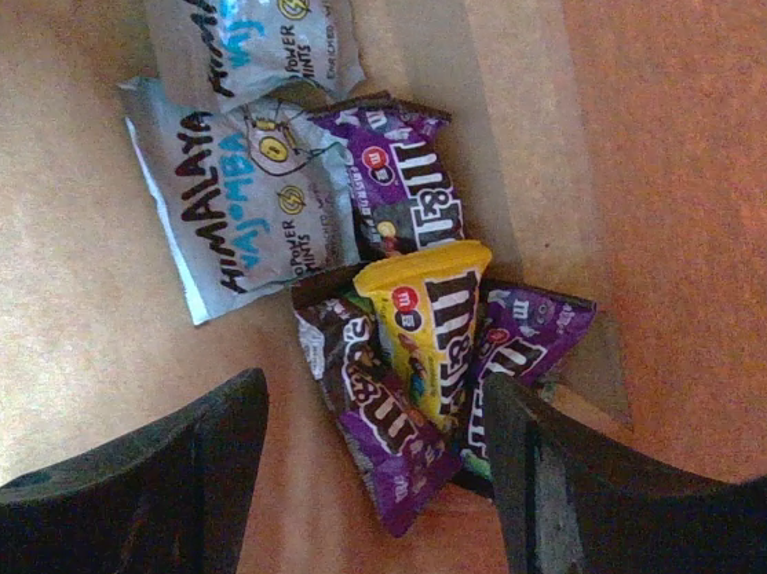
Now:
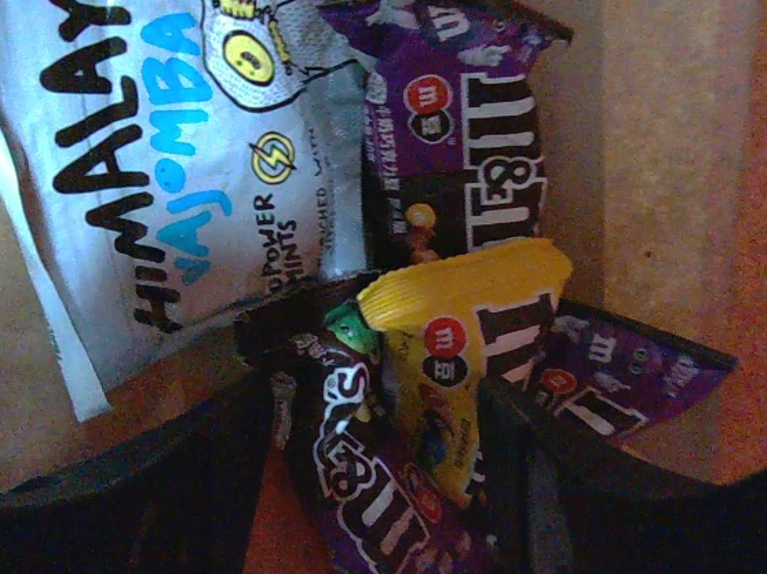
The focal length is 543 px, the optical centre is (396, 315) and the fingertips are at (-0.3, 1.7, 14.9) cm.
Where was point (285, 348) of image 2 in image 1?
[316, 307]
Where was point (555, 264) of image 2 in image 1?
[478, 254]
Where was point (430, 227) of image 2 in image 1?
[393, 236]
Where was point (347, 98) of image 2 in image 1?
[336, 163]
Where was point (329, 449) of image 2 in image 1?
[351, 373]
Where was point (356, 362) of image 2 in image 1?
[362, 315]
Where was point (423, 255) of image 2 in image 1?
[392, 253]
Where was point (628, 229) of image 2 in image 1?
[529, 229]
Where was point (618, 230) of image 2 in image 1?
[523, 231]
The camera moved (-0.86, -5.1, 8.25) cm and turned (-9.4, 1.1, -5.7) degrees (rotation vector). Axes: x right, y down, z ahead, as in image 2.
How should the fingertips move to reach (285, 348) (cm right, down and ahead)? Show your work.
Same point in image 1: (316, 307)
Lens distortion: small
Corrected for the turn = (316, 307) rotated by (9.4, -1.1, 5.7) degrees = (310, 208)
Shift in y = 208 - 348 = -140 px
Pixels from centre = 208 - 315 = -107 px
Depth = (focal length * move down - pixels from centre * move ahead) / shift = (543 * (-5.1) - (-107) * 8.25) / (-140) = (-2769.3 - (-882.75)) / (-140) = -1886.55 / (-140) = 13.5 cm
Right of the camera = (x - centre x) * depth / focal length = (285 - 396) * 13.5 / 543 = -2.8 cm
Down from the camera = (y - centre y) * depth / focal length = (348 - 315) * 13.5 / 543 = 0.8 cm
From the fingertips = (right, down, depth) - fingertips = (-2.8, 0.8, 13.5) - (-0.3, 1.7, 14.9) = (-2.5, -0.9, -1.4) cm
Between the fingers? maybe
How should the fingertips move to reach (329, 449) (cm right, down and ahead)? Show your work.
Same point in image 1: (351, 373)
Lens distortion: small
Corrected for the turn = (351, 373) rotated by (9.4, -1.1, 5.7) degrees = (340, 279)
Shift in y = 279 - 449 = -170 px
Pixels from centre = 279 - 315 = -36 px
Depth = (focal length * move down - pixels from centre * move ahead) / shift = (543 * (-5.1) - (-36) * 8.25) / (-170) = (-2769.3 - (-297)) / (-170) = -2472.3 / (-170) = 14.5 cm
Right of the camera = (x - centre x) * depth / focal length = (329 - 396) * 14.5 / 543 = -1.8 cm
Down from the camera = (y - centre y) * depth / focal length = (449 - 315) * 14.5 / 543 = 3.6 cm
From the fingertips = (right, down, depth) - fingertips = (-1.8, 3.6, 14.5) - (-0.3, 1.7, 14.9) = (-1.5, 1.9, -0.4) cm
Between the fingers? yes
